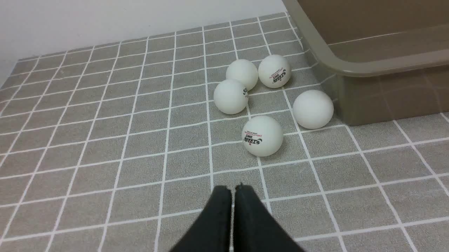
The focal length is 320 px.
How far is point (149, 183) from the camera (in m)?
0.31
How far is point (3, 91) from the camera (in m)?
0.47
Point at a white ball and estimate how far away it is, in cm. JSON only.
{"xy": [262, 133], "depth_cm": 29.8}
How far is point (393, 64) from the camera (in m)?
0.25
